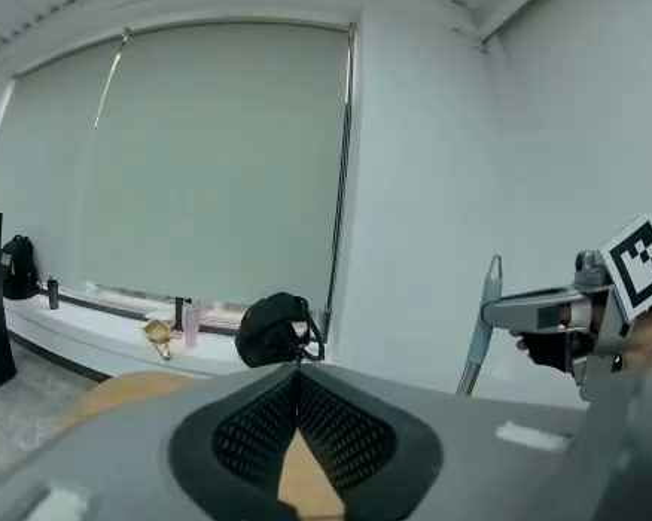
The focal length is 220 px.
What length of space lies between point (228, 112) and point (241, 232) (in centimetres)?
73.9

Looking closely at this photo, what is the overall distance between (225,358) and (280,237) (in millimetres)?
717

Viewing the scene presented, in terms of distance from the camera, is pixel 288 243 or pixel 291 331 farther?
pixel 288 243

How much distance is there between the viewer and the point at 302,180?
1.228 metres

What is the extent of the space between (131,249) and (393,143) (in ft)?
5.297

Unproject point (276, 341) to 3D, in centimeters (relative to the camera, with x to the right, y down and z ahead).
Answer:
(-22.9, 38.7, 101.4)

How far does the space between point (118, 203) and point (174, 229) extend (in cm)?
45.1

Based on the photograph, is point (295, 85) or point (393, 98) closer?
point (393, 98)

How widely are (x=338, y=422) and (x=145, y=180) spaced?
154.0 cm

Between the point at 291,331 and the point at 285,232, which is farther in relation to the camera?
the point at 285,232

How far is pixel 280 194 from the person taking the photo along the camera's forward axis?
1.211 meters

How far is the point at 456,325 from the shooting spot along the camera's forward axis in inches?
48.30

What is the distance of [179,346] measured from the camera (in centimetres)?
102.8

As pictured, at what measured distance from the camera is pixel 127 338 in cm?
94.5

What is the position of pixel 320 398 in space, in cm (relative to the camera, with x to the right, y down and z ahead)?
(-0.1, 6.2, 9.3)

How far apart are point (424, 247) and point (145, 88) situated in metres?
1.992

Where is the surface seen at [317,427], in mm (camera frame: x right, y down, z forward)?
(-2, 79, 93)

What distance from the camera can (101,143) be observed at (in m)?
0.943

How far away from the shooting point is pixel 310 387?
9.8cm

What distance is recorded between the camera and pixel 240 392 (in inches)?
3.22

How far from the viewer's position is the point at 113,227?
40.32 inches
